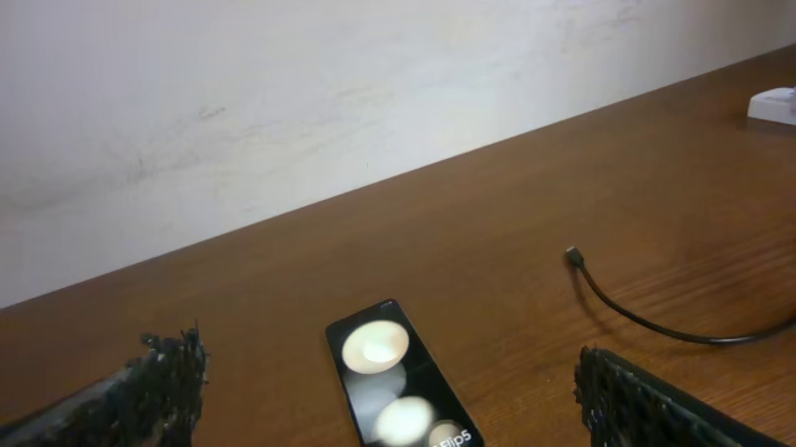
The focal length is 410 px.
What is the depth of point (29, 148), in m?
0.501
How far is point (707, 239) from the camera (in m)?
0.362
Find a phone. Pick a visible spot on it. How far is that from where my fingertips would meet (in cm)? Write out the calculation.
Where the fingertips would meet: pixel (394, 367), depth ≈ 9.5 cm
Phone: pixel (404, 405), depth ≈ 28.3 cm
Forward = object depth − fingertip depth = 28.3 − 9.5 = 18.8 cm
Right of the fingertips ≈ 0.5 cm
Down from the fingertips ≈ 9.3 cm
Straight-line distance = √(forward² + right² + down²) = √(18.8² + 0.5² + 9.3²) = 21.0 cm
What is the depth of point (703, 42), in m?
0.714
